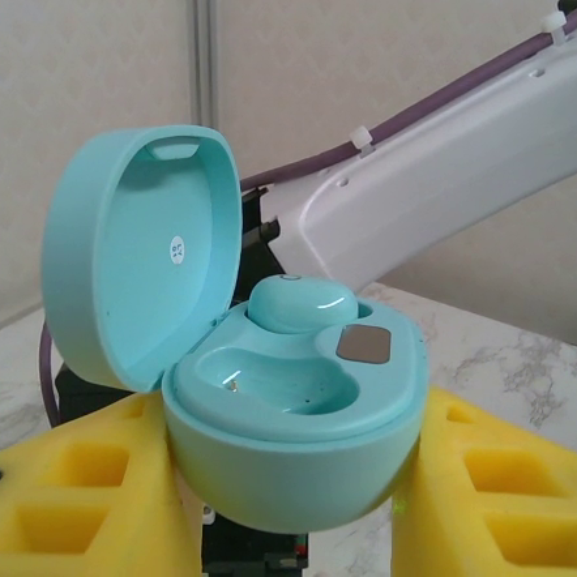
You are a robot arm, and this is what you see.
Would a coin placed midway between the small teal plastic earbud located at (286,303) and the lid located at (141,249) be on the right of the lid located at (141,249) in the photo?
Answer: Yes
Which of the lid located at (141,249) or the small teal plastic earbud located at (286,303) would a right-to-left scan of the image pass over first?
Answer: The small teal plastic earbud
